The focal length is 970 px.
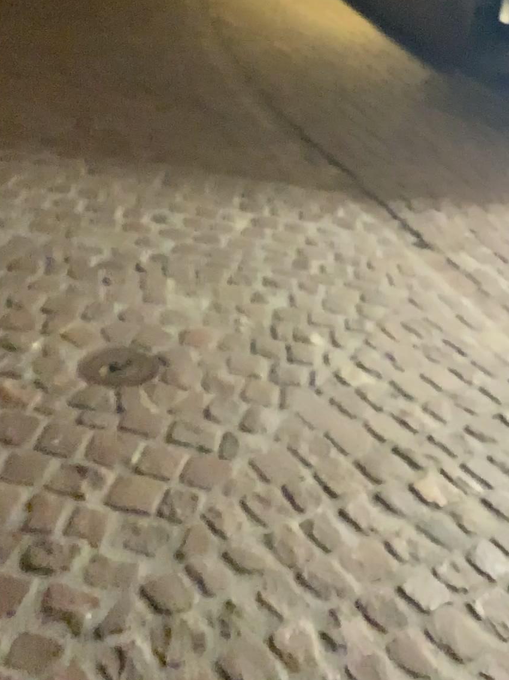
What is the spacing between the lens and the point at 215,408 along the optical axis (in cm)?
225

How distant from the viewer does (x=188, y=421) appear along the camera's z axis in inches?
86.2

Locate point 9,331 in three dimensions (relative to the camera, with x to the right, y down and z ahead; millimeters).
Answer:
(-604, -20, 2386)

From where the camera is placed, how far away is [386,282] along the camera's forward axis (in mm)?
2992

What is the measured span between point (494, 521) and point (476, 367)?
63 cm

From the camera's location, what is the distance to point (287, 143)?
158 inches

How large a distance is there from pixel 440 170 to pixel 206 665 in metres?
2.71

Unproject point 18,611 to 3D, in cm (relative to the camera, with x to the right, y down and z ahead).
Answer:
(-39, 44, 165)

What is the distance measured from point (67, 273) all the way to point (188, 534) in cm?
107

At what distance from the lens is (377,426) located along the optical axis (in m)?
2.31

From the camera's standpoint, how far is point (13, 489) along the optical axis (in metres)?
1.90

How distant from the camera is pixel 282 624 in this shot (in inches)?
68.0

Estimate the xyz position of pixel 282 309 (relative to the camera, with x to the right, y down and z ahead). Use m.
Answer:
(0.08, -0.09, 2.73)

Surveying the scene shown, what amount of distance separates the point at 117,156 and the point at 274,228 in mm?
746

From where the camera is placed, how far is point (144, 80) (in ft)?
14.6

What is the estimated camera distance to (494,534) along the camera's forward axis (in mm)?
2037
